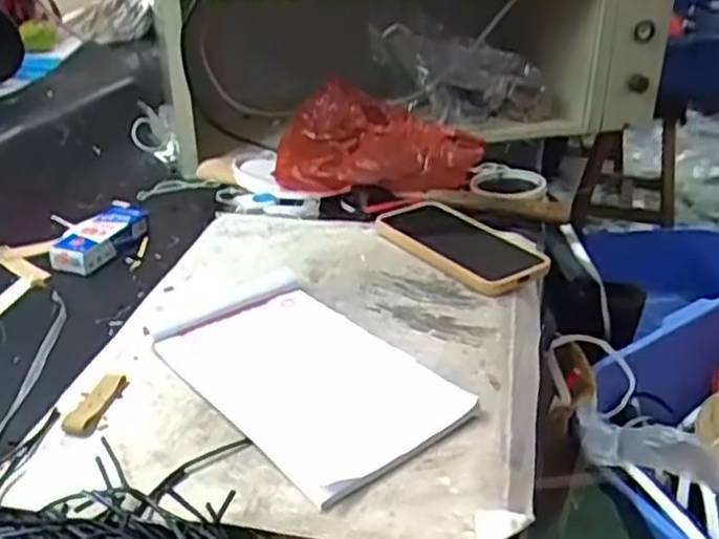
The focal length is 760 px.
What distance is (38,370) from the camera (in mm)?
585

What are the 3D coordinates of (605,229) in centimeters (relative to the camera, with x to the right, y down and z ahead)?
(67.1, -11.0, 207.4)

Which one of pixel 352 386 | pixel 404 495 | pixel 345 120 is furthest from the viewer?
pixel 345 120

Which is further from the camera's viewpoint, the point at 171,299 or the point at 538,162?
the point at 538,162

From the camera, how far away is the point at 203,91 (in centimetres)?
113.7

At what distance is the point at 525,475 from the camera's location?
44.8 centimetres

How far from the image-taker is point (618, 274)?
2074 mm

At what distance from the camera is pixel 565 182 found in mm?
2696

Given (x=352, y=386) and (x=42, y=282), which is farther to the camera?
(x=42, y=282)

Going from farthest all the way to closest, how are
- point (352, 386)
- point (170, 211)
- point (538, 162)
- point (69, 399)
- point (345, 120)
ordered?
1. point (538, 162)
2. point (345, 120)
3. point (170, 211)
4. point (352, 386)
5. point (69, 399)

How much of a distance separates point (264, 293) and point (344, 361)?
9.2 cm

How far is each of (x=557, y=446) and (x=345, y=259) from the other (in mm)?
243

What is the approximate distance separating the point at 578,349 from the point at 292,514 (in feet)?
1.26

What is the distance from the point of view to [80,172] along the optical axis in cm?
91.4

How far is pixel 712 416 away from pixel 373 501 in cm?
45.5

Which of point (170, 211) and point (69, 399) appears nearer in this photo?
point (69, 399)

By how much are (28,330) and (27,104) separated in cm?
45.9

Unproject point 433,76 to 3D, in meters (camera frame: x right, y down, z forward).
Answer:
(0.097, -0.253, 0.996)

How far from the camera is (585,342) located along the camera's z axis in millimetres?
713

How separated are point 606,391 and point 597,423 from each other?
59mm

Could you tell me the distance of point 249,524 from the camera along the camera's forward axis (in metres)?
0.41

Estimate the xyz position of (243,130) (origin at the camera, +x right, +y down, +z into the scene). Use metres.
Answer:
(-0.176, -0.211, 1.152)

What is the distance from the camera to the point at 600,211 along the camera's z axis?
2.18m
